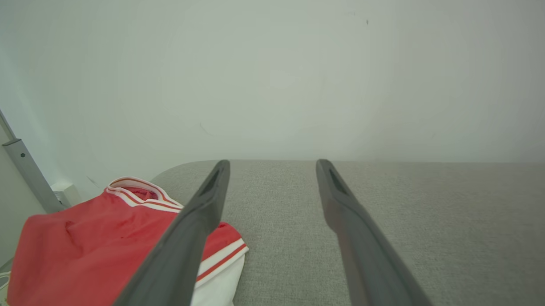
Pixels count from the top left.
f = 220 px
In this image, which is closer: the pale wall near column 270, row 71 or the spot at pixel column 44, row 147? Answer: The pale wall near column 270, row 71.
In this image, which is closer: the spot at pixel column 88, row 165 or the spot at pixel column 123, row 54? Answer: The spot at pixel column 123, row 54.
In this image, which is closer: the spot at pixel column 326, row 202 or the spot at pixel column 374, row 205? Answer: The spot at pixel column 326, row 202.
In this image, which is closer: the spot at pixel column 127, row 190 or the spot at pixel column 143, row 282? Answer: The spot at pixel column 143, row 282.
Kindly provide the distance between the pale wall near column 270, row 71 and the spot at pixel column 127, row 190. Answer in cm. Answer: About 37.7 centimetres.
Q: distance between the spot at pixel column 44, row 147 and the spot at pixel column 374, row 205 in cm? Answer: About 100.6 centimetres.
